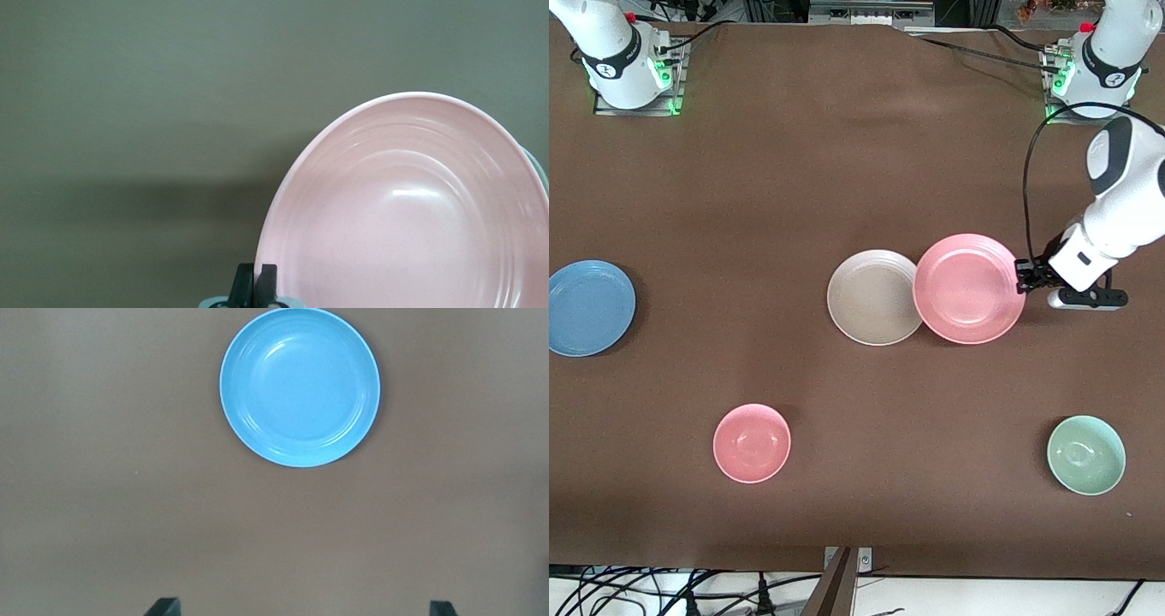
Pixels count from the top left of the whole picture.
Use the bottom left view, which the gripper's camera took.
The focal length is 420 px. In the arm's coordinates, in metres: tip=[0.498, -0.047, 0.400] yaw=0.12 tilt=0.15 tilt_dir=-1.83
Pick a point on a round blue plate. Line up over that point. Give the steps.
Round blue plate: pixel (301, 385)
Going straight down, the gripper lands at: (342, 425)
Offset right in the picture: about -0.053 m
Offset up in the picture: about 0.052 m
Picture right, in the arm's axes = (cos(yaw), sin(yaw)) = (cos(0.12), sin(0.12)) = (0.993, 0.120)
Picture up, in the arm's axes = (-sin(yaw), cos(yaw)) = (-0.120, 0.993)
Move = offset right * picture right + offset up * picture up = -0.053 * (0.993, 0.120) + 0.052 * (-0.120, 0.993) = (-0.059, 0.045) m
New position = tip + move = (0.498, -0.047) + (-0.059, 0.045) = (0.439, -0.002) m
Length of the move = sqrt((-0.059)^2 + 0.045^2) = 0.074 m
Already lined up (within 0.02 m)? 0.074 >= 0.02, so no
